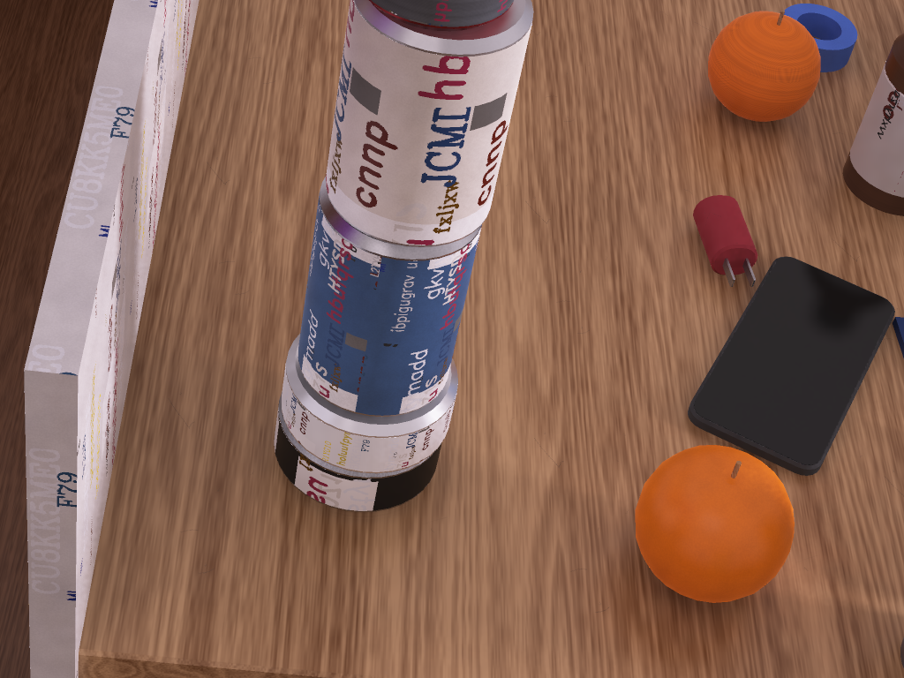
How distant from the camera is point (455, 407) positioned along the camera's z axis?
3.125 feet

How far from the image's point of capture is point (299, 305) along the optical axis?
988 millimetres

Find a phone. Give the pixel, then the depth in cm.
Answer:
(792,365), 100.4 cm

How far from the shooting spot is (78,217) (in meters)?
0.73

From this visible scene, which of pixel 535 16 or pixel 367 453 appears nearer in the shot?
pixel 367 453

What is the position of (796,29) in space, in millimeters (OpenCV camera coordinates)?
(222, -199, 1142)

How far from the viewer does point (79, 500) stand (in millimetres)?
726

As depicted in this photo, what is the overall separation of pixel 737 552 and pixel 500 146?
9.14 inches

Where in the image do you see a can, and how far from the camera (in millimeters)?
[422, 124], 714 millimeters

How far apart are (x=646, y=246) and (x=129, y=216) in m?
0.37

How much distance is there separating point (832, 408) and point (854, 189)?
208mm

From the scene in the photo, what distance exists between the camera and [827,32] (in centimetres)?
125.3

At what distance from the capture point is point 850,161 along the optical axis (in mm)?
1139

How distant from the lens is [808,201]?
3.693ft

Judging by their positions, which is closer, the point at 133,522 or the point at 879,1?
the point at 133,522

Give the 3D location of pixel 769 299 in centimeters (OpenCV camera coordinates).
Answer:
(18.6, -2.3, 104.1)

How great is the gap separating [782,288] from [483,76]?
40.0cm

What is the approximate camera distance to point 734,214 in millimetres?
1066

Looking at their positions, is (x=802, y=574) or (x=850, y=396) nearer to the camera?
(x=802, y=574)
